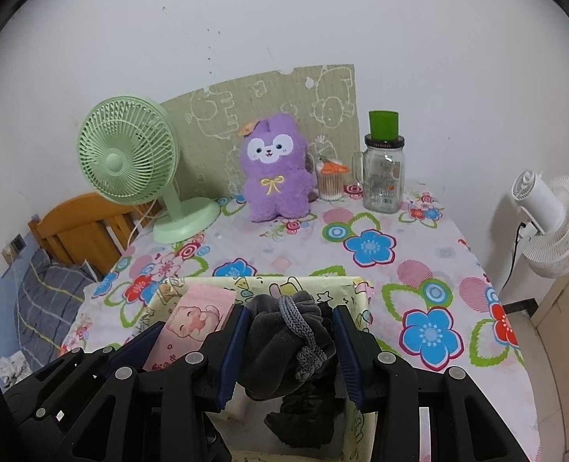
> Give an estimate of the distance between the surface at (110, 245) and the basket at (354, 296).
90.8 centimetres
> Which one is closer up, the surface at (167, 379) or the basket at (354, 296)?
the surface at (167, 379)
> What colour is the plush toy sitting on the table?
The plush toy is mainly purple.
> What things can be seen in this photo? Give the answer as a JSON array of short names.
["desk fan", "plush toy", "glass jar", "small cup", "floral tablecloth", "open box", "flat item with a bear face", "dark bundle with a patterned band", "robot gripper", "wooden chair", "striped fabric", "decorated panel"]
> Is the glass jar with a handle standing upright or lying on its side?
The glass jar is standing upright.
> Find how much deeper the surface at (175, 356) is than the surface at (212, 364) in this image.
4.1 centimetres
